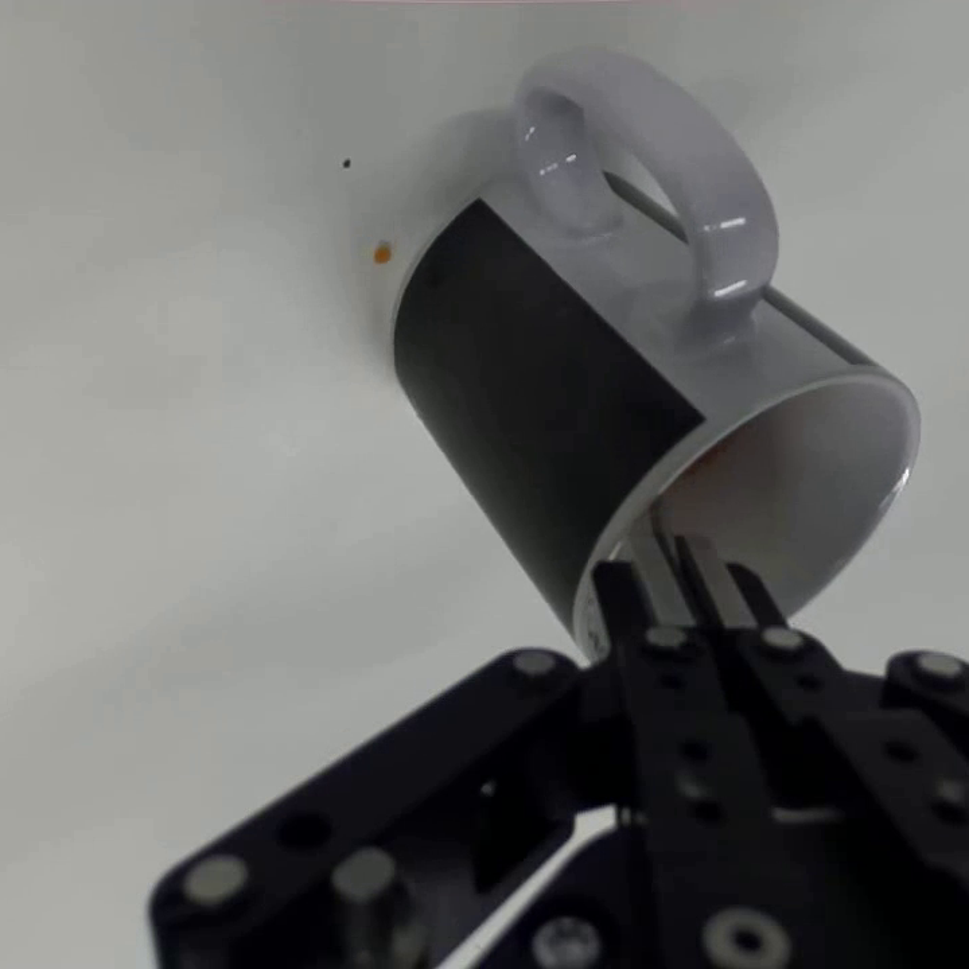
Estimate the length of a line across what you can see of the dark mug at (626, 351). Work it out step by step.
Actual span ≈ 12.9 cm
Edge pixels: (506, 178), (802, 604)
Span in the image = √((802 − 506)² + (604 − 178)²) = 519 px
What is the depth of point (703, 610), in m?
0.143
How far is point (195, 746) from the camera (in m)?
0.319
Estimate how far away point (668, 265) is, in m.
0.199
